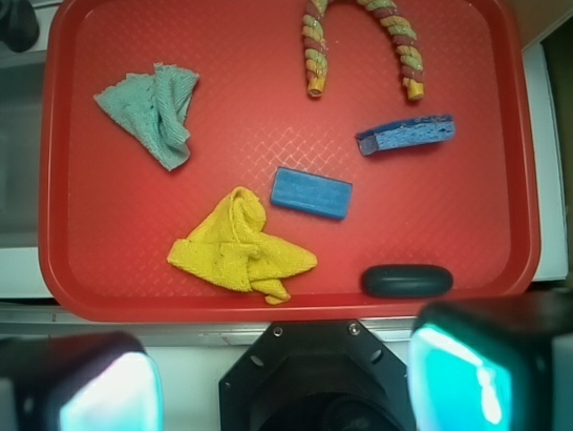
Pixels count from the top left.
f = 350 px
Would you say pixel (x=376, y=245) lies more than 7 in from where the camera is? yes
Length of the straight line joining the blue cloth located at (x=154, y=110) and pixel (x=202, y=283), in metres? Close to 0.139 m.
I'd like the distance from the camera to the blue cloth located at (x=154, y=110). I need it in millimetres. Around 267 mm.
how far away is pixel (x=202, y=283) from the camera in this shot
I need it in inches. It's about 10.8 in away.
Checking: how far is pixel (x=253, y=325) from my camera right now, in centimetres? Roughly 27.3 cm from the viewpoint.
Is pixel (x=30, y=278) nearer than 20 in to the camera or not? yes
